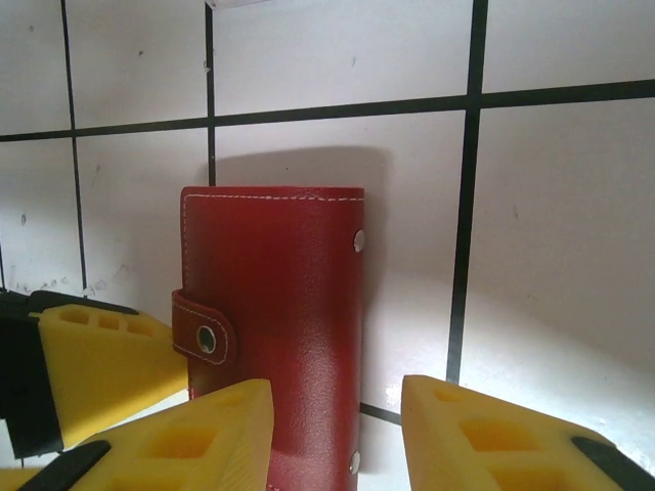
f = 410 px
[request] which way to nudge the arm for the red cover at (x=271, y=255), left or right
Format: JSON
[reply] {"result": "left"}
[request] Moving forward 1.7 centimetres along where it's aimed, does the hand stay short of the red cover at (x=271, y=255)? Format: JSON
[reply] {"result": true}
